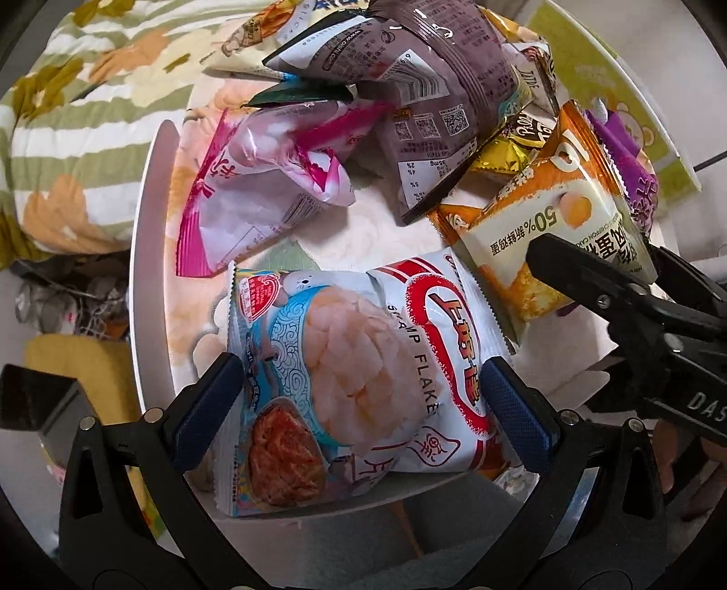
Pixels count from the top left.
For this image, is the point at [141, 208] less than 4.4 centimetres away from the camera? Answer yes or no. no
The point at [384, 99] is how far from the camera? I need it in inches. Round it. About 4 inches from the camera.
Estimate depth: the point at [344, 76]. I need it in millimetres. 98 millimetres, roughly.
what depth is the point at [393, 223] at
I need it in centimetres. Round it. About 16 centimetres from the camera.
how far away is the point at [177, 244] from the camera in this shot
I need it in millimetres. I'd estimate 119 millimetres.
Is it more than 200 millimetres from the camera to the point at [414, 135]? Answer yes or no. no
